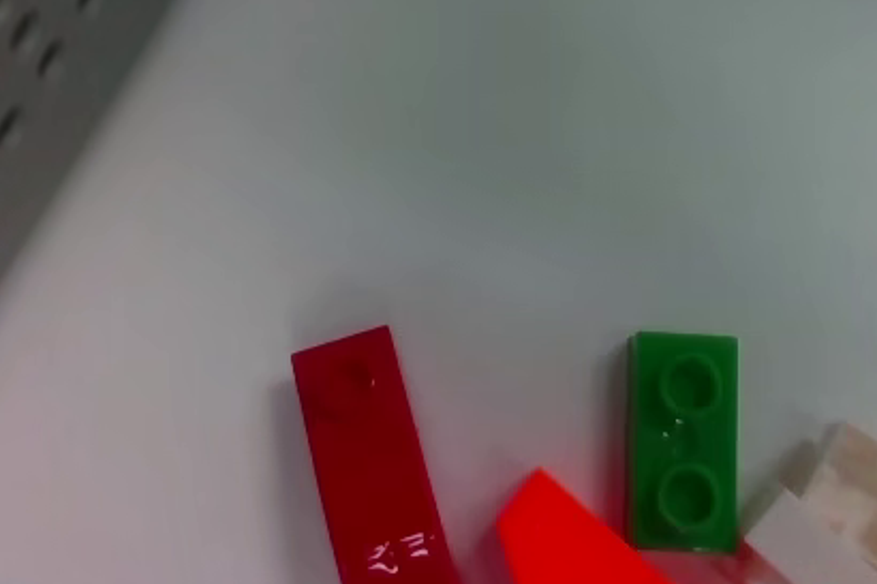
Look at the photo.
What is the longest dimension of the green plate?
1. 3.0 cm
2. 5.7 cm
1. 3.0 cm
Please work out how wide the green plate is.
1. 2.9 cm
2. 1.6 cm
2. 1.6 cm
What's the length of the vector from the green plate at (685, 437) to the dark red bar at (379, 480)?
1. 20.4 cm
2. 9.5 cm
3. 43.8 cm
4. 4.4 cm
4. 4.4 cm
